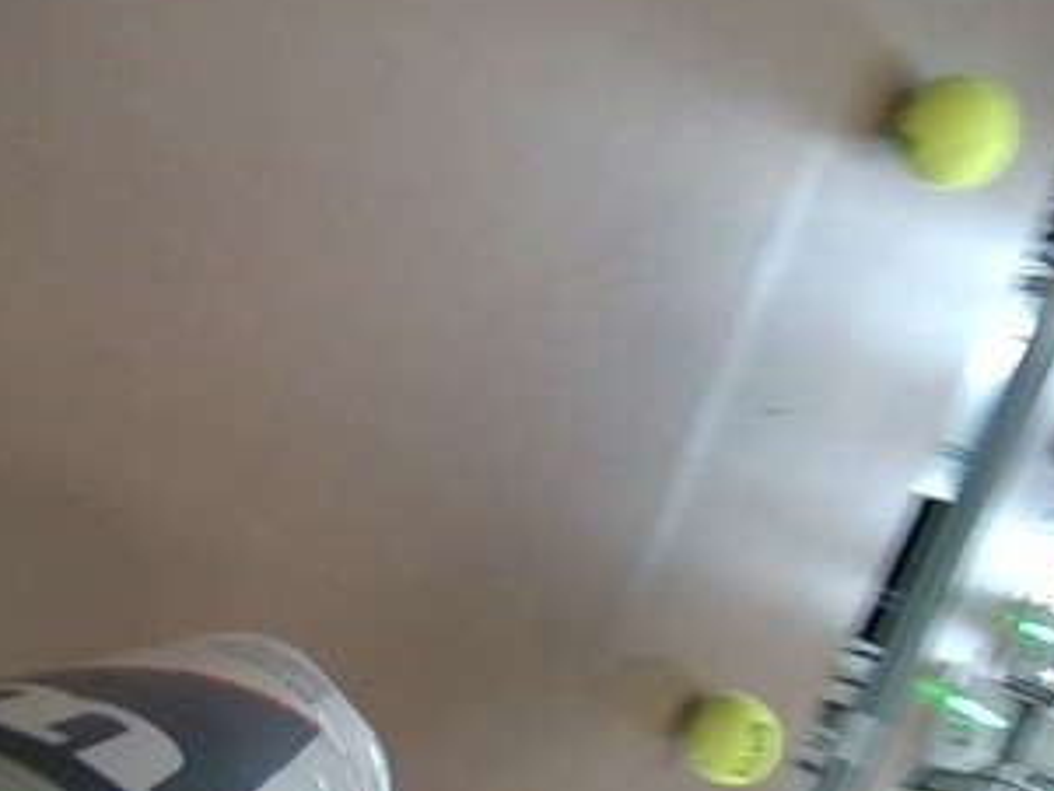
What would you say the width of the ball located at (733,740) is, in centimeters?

about 7.5 cm

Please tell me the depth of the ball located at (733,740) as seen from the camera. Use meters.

about 1.012 m

